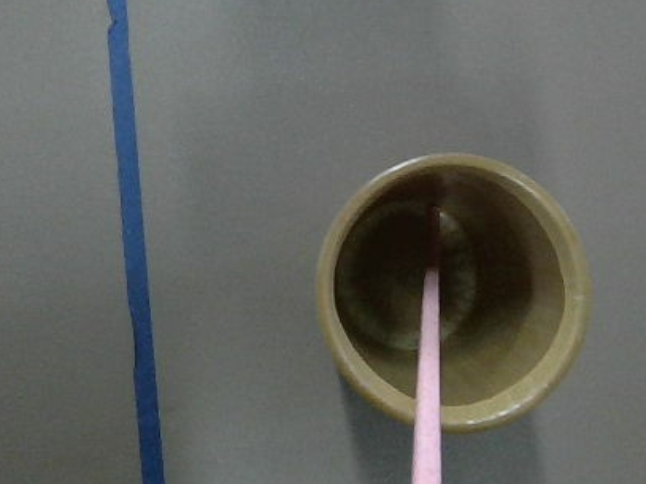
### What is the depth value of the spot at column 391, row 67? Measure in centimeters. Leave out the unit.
34.8

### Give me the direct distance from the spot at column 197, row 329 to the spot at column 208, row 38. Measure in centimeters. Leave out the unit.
13.7

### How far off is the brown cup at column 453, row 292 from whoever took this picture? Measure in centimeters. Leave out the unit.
33.3

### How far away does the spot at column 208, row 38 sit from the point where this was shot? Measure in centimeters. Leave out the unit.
34.7

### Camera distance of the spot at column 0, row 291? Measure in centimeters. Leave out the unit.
34.7

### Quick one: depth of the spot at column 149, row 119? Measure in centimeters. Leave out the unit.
34.7

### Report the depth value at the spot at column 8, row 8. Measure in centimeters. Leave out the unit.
34.7

